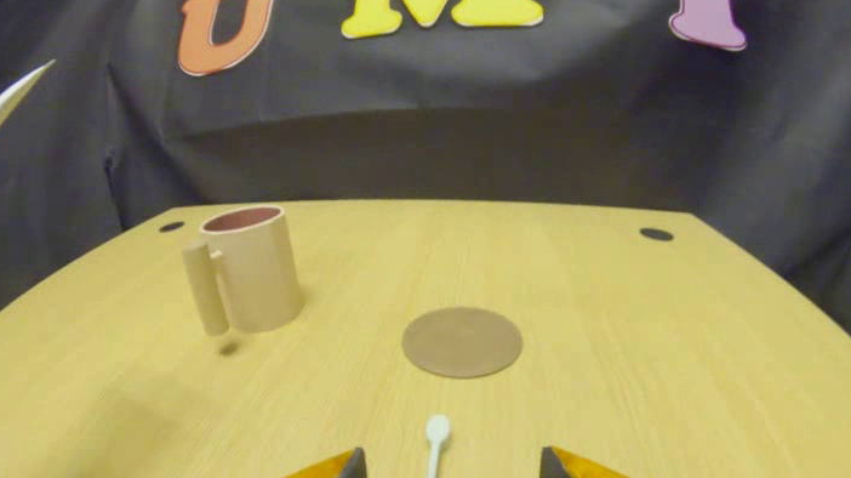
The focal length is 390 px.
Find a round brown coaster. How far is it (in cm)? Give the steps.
Pixel: (462, 342)
Edges: (403, 342), (521, 342)
Apparent span = 521 − 403 = 118 px
True span ≈ 9.1 cm
Distance = focal length × true span / apparent span = 390 × 9.1 / 118 = 30.1 cm
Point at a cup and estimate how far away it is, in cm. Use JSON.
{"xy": [241, 272], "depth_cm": 27.3}
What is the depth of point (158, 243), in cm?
53.5
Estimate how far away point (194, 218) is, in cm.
64.5
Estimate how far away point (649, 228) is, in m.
0.549
